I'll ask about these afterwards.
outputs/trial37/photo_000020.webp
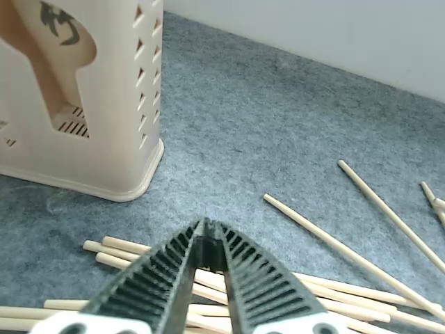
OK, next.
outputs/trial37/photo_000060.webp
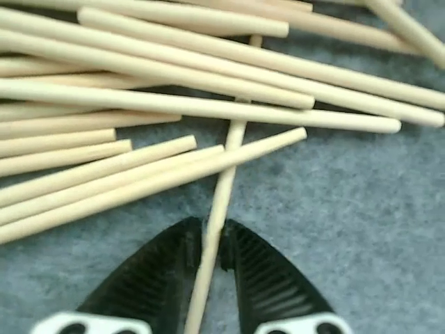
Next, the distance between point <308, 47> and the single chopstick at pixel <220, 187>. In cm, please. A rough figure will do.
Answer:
6 centimetres
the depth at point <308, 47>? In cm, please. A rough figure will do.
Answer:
11 centimetres
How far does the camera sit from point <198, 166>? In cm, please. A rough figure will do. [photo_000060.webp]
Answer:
10 centimetres
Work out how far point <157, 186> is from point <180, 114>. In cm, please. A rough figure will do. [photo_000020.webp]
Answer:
9 centimetres
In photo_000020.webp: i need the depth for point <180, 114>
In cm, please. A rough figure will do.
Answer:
30 centimetres
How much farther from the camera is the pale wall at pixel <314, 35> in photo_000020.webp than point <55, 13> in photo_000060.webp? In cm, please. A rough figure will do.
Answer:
31 centimetres
